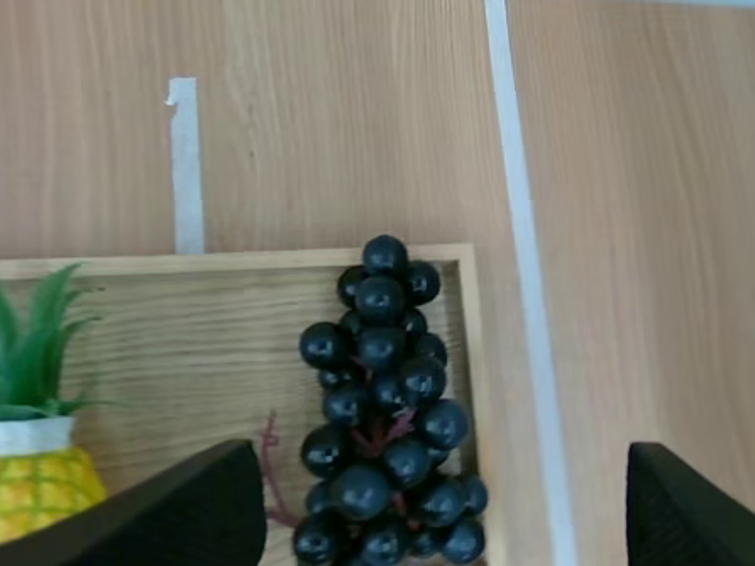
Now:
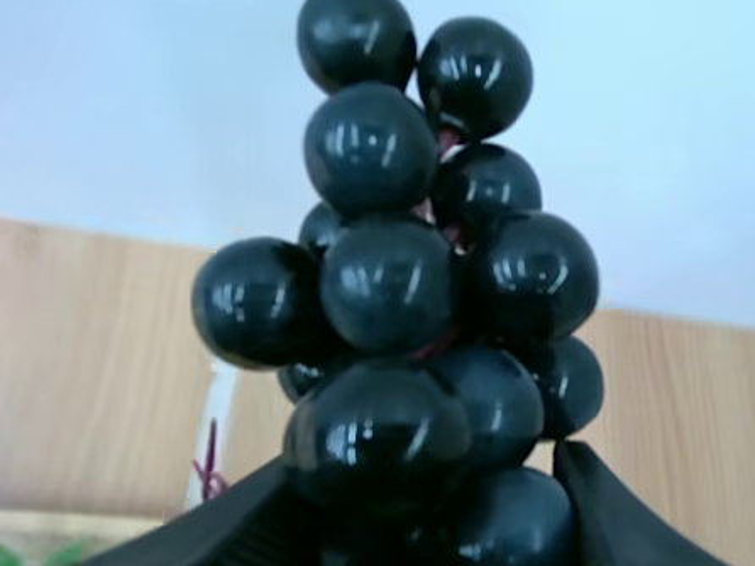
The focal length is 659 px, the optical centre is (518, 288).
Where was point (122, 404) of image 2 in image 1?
[77, 147]
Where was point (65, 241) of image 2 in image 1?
out of view
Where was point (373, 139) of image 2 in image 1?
moved
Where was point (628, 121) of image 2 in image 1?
out of view
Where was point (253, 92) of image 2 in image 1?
out of view
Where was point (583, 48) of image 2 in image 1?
out of view
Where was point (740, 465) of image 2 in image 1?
out of view
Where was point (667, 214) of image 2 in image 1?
out of view
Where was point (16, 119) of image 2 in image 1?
out of view
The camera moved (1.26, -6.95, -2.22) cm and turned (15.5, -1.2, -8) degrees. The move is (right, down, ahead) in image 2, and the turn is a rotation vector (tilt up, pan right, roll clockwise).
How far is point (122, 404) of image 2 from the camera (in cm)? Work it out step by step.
Same point in image 1: (77, 147)
Lens distortion: small
With the camera's turn undone = (77, 147) rotated by (-15.5, 1.2, 8) degrees = (121, 271)
Disparity in y = 271 − 404 = -133 px
Pixels from centre = 271 − 288 = -17 px
Depth = (focal length × move down − pixels from centre × move ahead) ÷ disparity = (659 × (-6.95) − (-17) × (-2.22)) ÷ (-133) = (-4580.05 − 37.74) ÷ (-133) = -4617.79 ÷ (-133) = 34.7 cm
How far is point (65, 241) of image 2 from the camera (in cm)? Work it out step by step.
Same point in image 1: out of view, so can't triangulate
Depth by eye ≈ 36.0 cm
